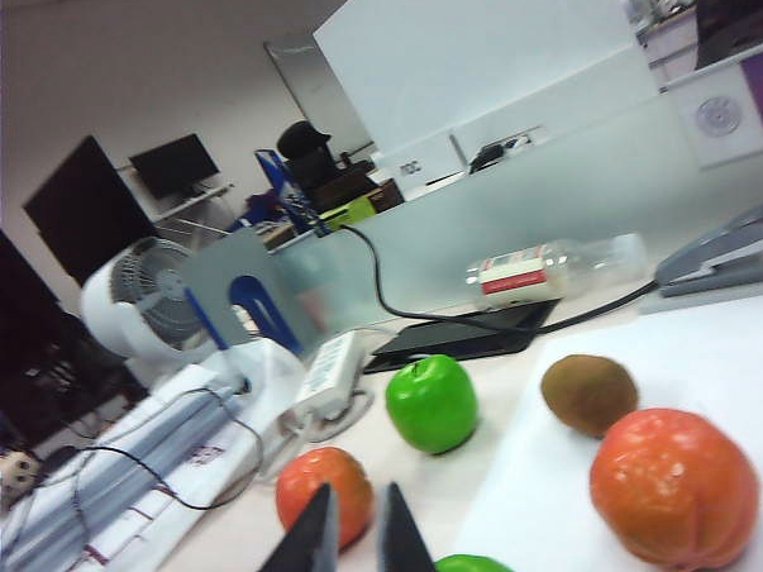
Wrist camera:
(1) Flicking between left and right images of a stereo camera here, which would appear to jump more: the tomato at 673,484 or the apple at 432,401?
Solution: the tomato
(2) If a sideways scanning beam hits the tomato at 673,484 after the apple, is it travelling toward the left or right?
Solution: right
(3) To separate the tomato at 673,484 from the gripper, is it good advice to move the tomato at 673,484 toward the camera image's left?
Solution: no
